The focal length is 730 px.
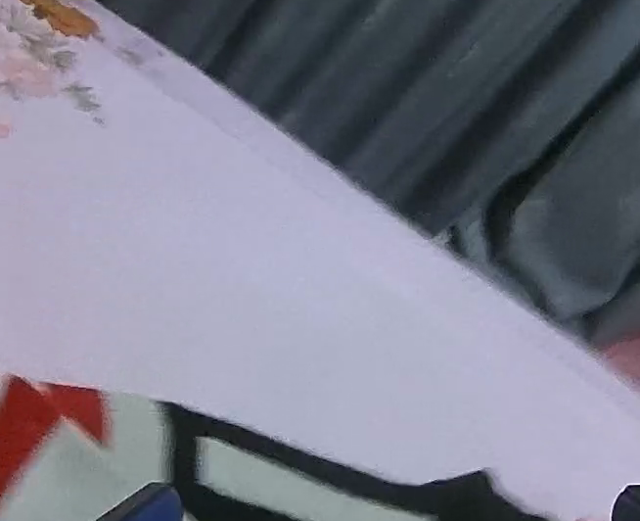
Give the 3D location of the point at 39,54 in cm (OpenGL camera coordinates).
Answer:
(-13.0, 9.5, -30.9)

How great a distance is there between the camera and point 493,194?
150.0 centimetres

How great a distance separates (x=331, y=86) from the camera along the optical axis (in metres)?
1.40

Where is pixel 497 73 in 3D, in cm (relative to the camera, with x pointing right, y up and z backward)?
(34.7, 37.8, -140.4)

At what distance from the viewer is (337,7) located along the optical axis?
52.64 inches

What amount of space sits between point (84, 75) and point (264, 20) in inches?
43.66

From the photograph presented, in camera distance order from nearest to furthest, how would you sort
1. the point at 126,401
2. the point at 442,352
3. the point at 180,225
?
the point at 126,401, the point at 180,225, the point at 442,352

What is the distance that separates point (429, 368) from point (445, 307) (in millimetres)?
69

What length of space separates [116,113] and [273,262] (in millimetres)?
99

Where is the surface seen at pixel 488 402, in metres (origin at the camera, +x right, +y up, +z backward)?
(0.083, -0.070, -0.350)

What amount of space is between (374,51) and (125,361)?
123.4cm

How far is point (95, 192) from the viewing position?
0.877 feet

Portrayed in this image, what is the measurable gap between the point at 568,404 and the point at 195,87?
0.28 meters

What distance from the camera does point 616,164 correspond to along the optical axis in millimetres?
1423

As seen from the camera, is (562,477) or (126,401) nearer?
(126,401)

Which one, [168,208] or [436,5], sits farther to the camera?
[436,5]

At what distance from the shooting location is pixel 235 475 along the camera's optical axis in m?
0.21

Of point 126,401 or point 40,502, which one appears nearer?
point 40,502

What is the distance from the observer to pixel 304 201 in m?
0.38

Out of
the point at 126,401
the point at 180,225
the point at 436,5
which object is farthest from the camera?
the point at 436,5

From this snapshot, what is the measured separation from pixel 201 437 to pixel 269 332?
70 mm

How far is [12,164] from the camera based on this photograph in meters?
0.25

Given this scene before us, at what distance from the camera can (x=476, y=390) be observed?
0.35 metres
